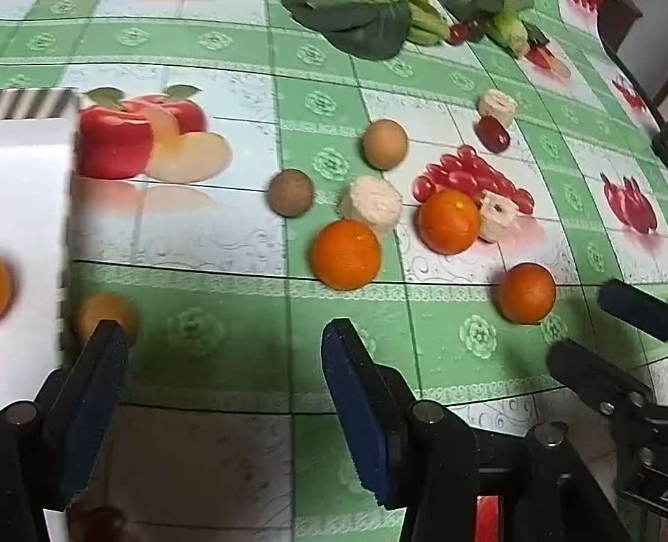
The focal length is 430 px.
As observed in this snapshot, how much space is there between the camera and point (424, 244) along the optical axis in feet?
0.726

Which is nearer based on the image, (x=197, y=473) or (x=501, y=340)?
(x=197, y=473)

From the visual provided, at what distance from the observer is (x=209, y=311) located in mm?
171

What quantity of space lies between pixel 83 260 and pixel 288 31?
0.223 meters

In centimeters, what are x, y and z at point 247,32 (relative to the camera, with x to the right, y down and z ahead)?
(-5.5, -16.7, 26.7)

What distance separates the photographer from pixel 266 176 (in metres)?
0.212

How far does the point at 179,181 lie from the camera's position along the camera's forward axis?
19.5cm

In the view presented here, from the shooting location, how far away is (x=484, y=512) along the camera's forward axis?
0.164 m

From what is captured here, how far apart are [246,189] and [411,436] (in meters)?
0.154

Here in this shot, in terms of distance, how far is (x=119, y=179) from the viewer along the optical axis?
185 mm

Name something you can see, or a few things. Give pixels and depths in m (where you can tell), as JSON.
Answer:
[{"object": "small orange fruit", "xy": [105, 315]}, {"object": "tablecloth", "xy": [345, 253], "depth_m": 0.179}, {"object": "red date", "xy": [494, 134], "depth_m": 0.268}]

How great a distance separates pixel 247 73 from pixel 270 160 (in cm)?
7.5

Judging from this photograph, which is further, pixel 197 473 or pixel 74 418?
pixel 197 473

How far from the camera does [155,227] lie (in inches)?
7.11

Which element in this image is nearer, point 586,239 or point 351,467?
point 351,467

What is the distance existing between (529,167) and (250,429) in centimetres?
25.2

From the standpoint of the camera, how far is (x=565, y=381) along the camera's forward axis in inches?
6.43

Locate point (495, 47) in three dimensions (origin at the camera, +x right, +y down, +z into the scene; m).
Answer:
(0.176, -0.211, 0.373)
